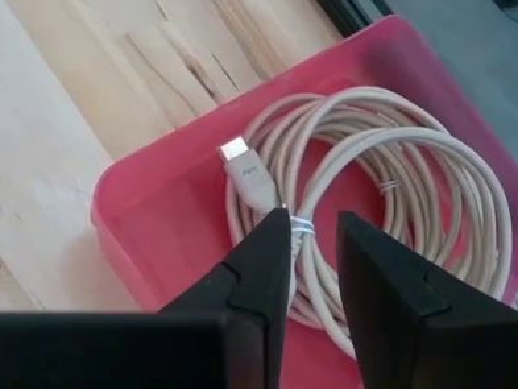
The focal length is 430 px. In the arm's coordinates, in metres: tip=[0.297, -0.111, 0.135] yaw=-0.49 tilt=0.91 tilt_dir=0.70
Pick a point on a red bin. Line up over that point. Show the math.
Red bin: at (136, 199)
Spot straight below the gripper: (176, 302)
Error right in the picture ≈ -0.029 m
Error up in the picture ≈ 0.050 m
Picture right, in the arm's axes = (cos(yaw), sin(yaw)) = (cos(-0.49), sin(-0.49)) = (0.882, -0.471)
Picture up, in the arm's axes = (-sin(yaw), cos(yaw)) = (0.471, 0.882)
Move = error right · picture right + error up · picture up = -0.029 · (0.882, -0.471) + 0.050 · (0.471, 0.882) = (-0.002, 0.058) m
Goal = tip + move = (0.297, -0.111) + (-0.002, 0.058) = (0.295, -0.053) m
Distance to move = √((-0.002)² + 0.058²) = 0.058 m
Lined up before moving (within 0.02 m)? 0.058 ≥ 0.02, so no
